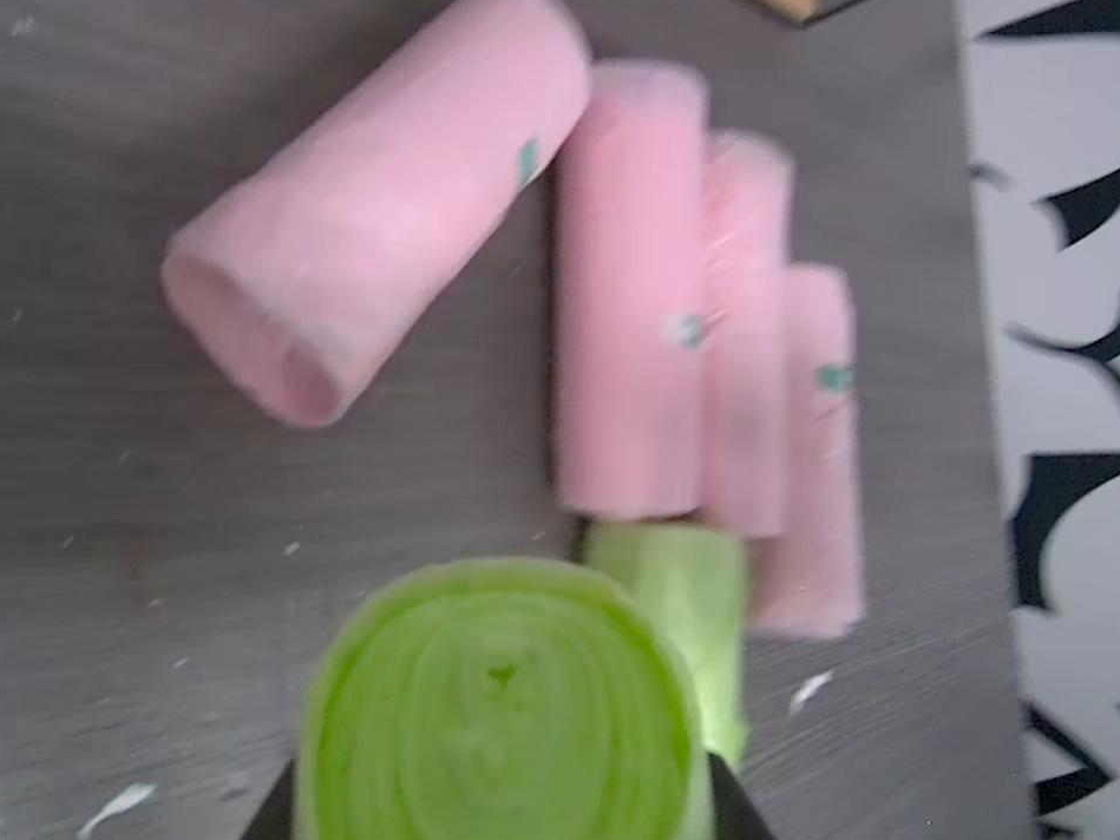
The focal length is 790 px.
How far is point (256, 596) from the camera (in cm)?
20.7
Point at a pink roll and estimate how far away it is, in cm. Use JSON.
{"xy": [323, 250], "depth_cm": 17.8}
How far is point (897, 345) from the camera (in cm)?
48.4
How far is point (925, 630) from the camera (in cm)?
47.0
